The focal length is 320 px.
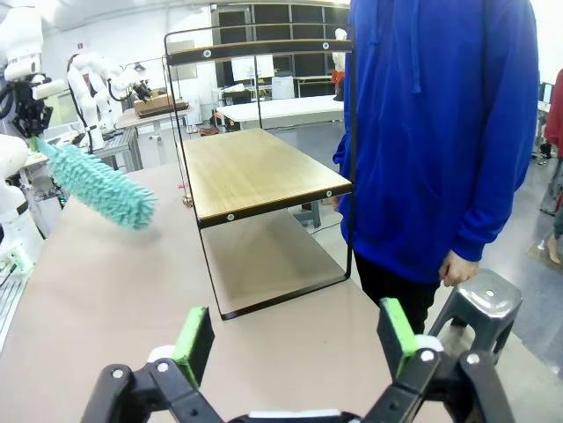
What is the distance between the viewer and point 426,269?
54.6cm

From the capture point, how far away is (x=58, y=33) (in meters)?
4.27

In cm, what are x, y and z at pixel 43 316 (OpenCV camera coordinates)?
(-41.8, 17.4, 42.6)

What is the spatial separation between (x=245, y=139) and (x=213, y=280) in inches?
11.81

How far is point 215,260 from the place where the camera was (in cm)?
55.8

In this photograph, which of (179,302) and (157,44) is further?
(157,44)

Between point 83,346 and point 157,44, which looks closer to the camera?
point 83,346

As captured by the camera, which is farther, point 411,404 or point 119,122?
point 119,122

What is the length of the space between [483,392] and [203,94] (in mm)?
6825

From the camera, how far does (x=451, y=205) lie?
461 mm

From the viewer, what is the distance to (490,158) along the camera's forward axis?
0.39 meters

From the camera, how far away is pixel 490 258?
170.2 cm

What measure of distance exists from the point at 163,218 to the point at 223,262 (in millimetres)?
252

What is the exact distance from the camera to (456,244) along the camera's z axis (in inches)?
18.88

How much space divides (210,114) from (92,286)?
20.969ft

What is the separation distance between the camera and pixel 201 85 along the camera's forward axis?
6.06m

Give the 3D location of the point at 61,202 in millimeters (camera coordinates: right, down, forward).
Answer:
(-1708, -119, 2047)
